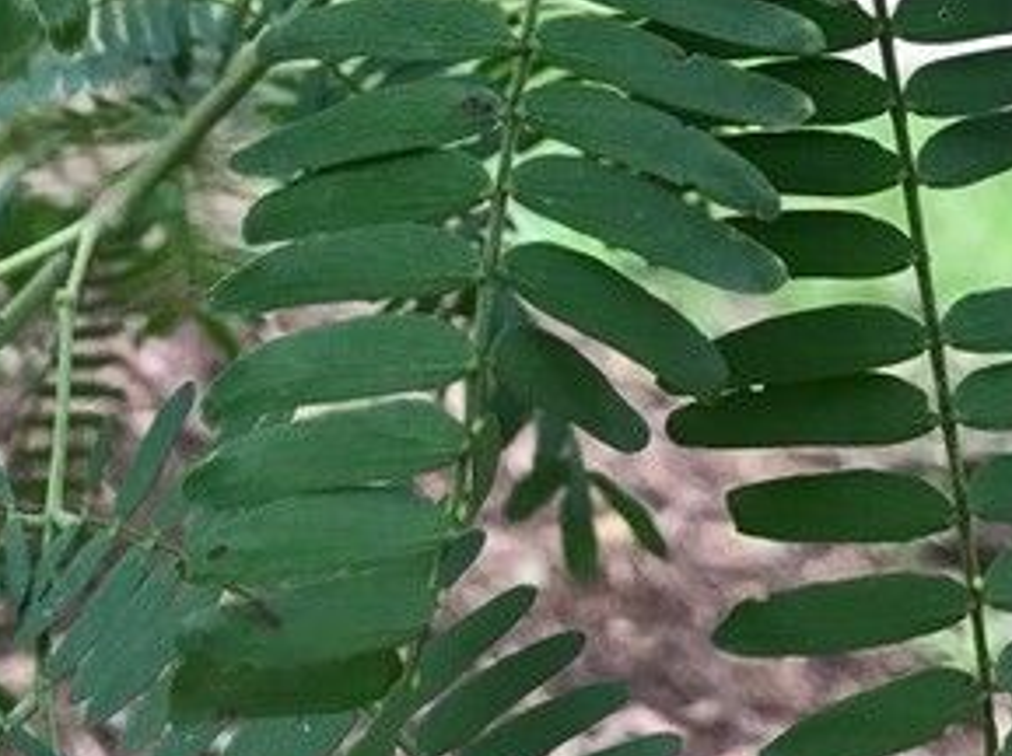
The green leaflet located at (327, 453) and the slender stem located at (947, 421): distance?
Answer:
45 millimeters
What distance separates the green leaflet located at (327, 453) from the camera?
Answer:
190 millimeters
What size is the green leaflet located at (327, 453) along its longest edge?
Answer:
17 millimeters
